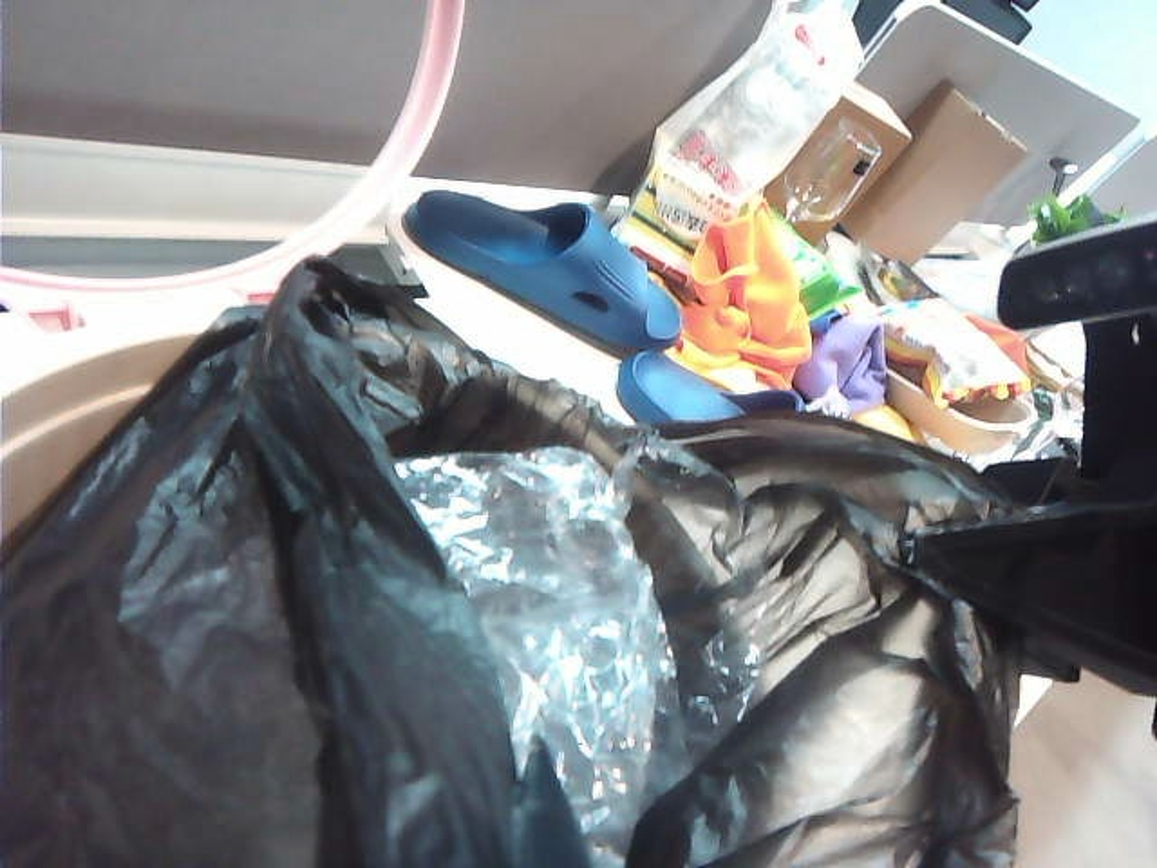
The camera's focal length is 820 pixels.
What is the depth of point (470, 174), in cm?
82.1
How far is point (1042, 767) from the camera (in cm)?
208.5
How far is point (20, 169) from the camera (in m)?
0.528
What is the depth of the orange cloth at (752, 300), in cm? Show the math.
Physical span: about 16.4 cm
Edges: (737, 368), (771, 218)
Span in pixels = sqrt((771 - 737)^2 + (368 - 218)^2) = 154 px
Depth = focal length * physical span / span in pixels = 820 * 16.4 / 154 = 87.3 cm
